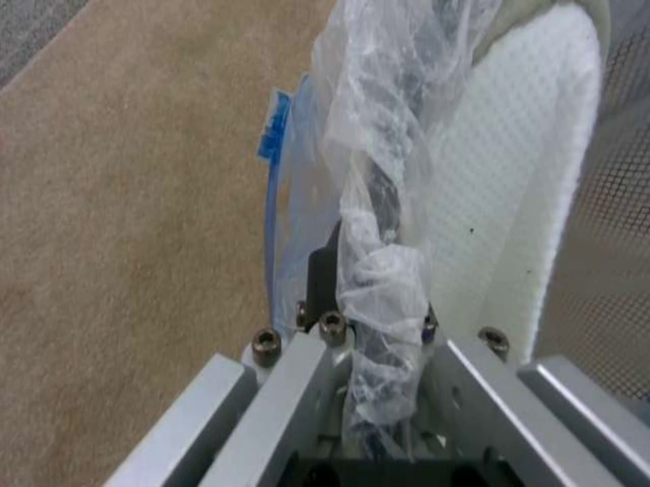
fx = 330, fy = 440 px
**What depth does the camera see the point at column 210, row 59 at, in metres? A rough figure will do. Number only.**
0.53

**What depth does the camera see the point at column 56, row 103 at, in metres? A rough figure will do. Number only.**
0.46

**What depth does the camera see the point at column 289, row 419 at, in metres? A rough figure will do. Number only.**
0.06

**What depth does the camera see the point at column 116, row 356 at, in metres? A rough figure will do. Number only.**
0.36

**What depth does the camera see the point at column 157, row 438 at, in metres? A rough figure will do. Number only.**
0.06

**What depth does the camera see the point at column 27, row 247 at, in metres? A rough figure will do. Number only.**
0.39

